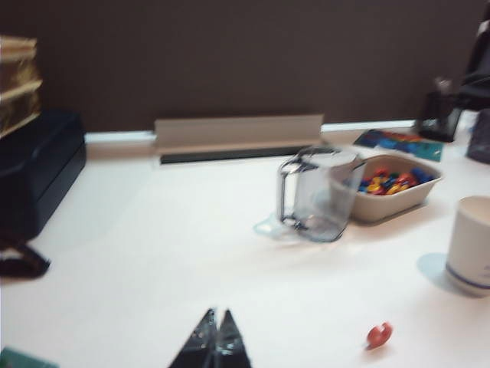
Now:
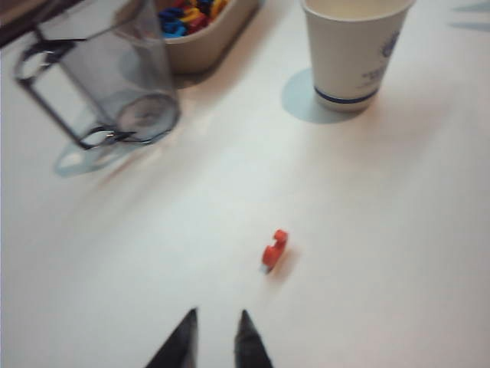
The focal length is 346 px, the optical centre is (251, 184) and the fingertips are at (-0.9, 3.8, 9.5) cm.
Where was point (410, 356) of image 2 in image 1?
out of view
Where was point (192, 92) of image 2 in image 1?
[353, 229]
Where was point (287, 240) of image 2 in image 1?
[390, 334]
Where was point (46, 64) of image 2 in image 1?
[297, 170]
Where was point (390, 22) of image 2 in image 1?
out of view
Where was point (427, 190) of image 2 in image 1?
out of view
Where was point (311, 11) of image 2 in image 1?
[463, 213]
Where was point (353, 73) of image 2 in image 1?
[479, 262]
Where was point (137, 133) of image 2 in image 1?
[310, 232]
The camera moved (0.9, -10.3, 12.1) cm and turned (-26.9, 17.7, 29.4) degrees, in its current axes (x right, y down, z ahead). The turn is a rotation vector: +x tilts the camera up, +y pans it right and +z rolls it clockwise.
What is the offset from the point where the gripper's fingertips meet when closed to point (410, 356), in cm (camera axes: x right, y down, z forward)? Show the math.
Same point in image 1: out of view, so can't triangulate
Depth ≈ 18.0 cm
Right of the camera ≈ 8.2 cm
Down from the camera ≈ 8.8 cm
Offset = (right, down, depth) - fingertips = (8.2, 8.8, 18.0) - (-0.9, 3.8, 9.5) = (9.1, 5.0, 8.5) cm
Would closing now pinch that exact spot? no
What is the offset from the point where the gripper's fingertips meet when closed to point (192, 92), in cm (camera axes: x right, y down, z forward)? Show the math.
Same point in image 1: (353, 229)
Lens distortion: small
With the camera's turn undone = (353, 229) rotated by (26.9, -17.7, -29.4) degrees = (216, 38)
Parallax in y = 38 - 92 = -54 px
Pixels from centre = 38 - 184 = -146 px
Depth = (focal length · move down - pixels from centre · move ahead) / parallax = (346 · (-10.3) - (-146) · 12.1) / (-54) = (-3563.8 - (-1766.6)) / (-54) = -1797.2 / (-54) = 33.3 cm
Right of the camera = (x - centre x) · depth / focal length = (192 - 251) · 33.3 / 346 = -5.7 cm
Down from the camera = (y - centre y) · depth / focal length = (92 - 184) · 33.3 / 346 = -8.9 cm
Offset = (right, down, depth) - fingertips = (-5.7, -8.9, 33.3) - (-0.9, 3.8, 9.5) = (-4.8, -12.7, 23.8) cm
Would closing now pinch that exact spot? no
